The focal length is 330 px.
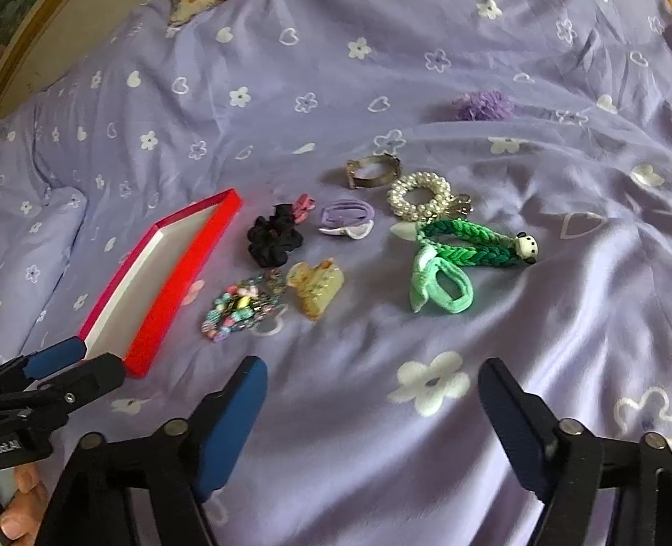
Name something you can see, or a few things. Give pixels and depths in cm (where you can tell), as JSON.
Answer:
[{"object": "pale green hair tie", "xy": [441, 283]}, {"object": "braided green band", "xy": [471, 243]}, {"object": "purple pom", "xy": [484, 104], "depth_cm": 32.7}, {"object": "lilac hair tie", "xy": [345, 216]}, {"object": "metal cuff", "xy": [372, 171], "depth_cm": 35.2}, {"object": "pearl bracelet", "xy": [420, 195]}]

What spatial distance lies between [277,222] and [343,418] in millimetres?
214

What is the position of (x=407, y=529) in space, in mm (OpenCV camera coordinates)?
(27, 109, 106)

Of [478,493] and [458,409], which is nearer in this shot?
[478,493]

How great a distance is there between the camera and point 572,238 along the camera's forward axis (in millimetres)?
175

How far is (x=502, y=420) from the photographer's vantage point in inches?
3.26

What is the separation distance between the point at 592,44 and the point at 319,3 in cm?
49.6

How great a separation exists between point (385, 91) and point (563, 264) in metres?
0.44

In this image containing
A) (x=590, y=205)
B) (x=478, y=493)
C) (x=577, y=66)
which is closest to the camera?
(x=478, y=493)

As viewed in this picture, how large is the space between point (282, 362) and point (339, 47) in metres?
0.55

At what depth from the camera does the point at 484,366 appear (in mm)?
99

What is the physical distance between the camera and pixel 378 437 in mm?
138

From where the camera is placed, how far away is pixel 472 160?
28.8cm

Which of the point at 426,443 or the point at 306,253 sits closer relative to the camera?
the point at 426,443

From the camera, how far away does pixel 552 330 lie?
136mm

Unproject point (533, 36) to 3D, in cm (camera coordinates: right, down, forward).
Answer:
(31.1, -39.4, 36.0)

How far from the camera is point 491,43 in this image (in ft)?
1.30

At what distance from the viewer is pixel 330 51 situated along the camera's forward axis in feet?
1.65
